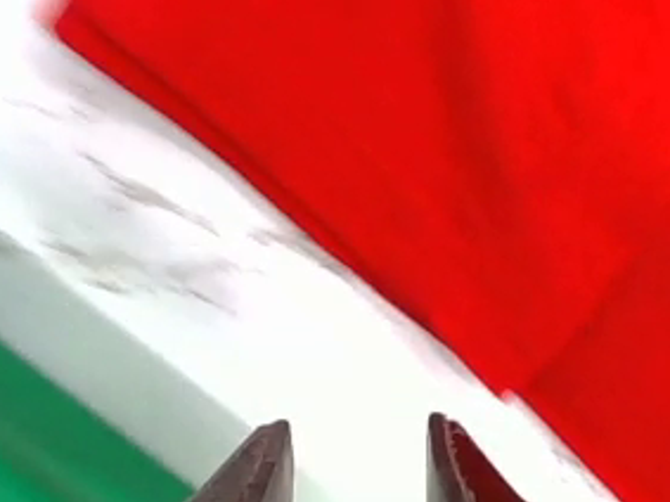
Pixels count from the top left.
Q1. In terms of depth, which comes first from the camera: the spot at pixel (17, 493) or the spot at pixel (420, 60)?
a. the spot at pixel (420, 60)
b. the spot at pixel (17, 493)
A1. b

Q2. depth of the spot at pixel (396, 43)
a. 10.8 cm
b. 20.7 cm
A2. b

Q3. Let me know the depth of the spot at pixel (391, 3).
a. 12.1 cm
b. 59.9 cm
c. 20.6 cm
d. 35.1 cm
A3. c

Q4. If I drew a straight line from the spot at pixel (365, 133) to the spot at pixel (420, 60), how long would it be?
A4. 2.0 cm

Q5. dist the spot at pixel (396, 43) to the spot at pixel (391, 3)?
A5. 0.9 cm

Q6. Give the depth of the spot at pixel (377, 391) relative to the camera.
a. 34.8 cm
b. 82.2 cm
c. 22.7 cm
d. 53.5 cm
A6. c

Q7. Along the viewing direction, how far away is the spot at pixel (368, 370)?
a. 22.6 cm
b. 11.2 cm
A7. a

